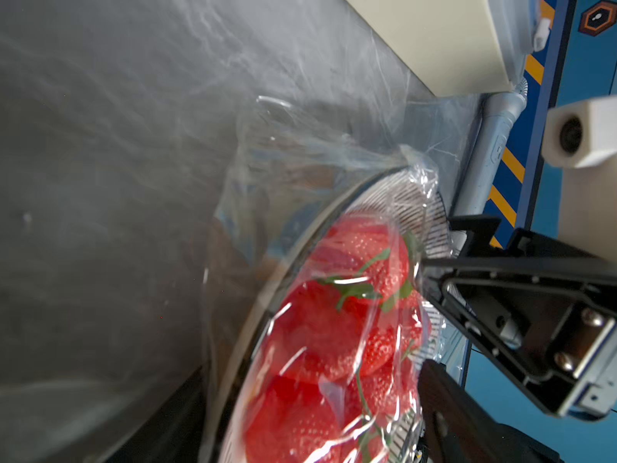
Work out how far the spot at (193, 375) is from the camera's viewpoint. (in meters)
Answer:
0.084 meters or so.
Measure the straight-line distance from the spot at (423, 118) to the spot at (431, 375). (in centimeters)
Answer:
Roughly 19.2 centimeters in a straight line.
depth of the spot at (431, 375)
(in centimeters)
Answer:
The spot at (431, 375) sits about 8.8 centimeters away.
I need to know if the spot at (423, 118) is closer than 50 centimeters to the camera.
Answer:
yes
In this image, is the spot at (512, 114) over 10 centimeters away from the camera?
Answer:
yes
